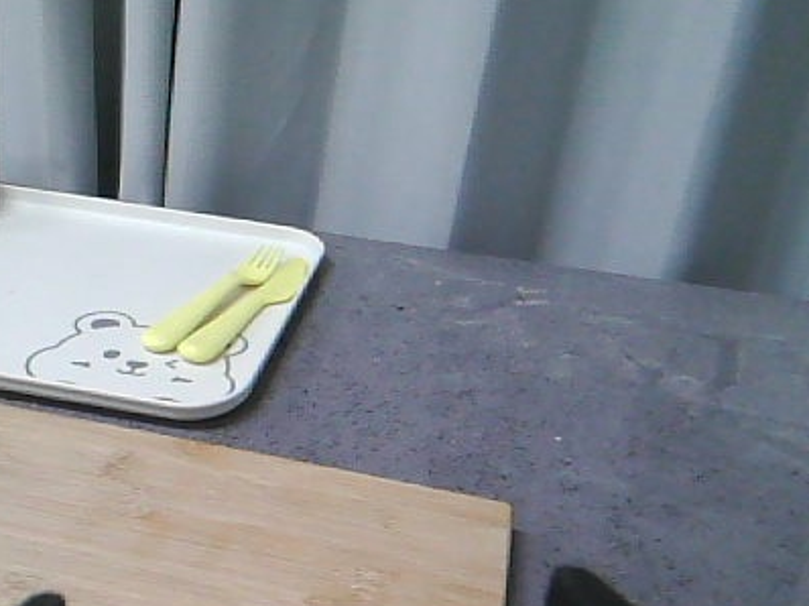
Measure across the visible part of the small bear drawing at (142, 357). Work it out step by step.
Physical size ≈ 10.0 cm
Opposite edges: (60, 341), (230, 375)
Size in the image = √((230 − 60)² + (375 − 341)²) = 173 px
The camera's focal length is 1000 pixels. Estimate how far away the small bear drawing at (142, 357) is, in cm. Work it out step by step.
Depth = focal length × physical size / size in the image = 1000 × 10.0 / 173 = 57.8 cm
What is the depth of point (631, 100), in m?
0.703
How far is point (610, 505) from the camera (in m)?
0.471
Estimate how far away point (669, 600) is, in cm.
41.2
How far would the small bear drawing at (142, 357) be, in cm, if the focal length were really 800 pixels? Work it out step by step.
Depth = focal length × physical size / size in the image = 800 × 10.0 / 173 = 46.2 cm
